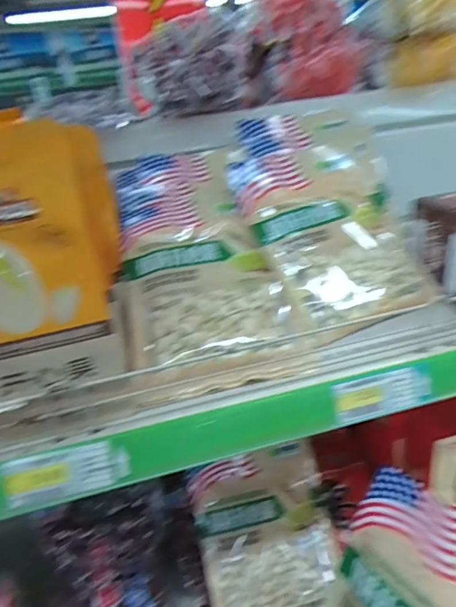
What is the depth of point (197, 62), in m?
0.55
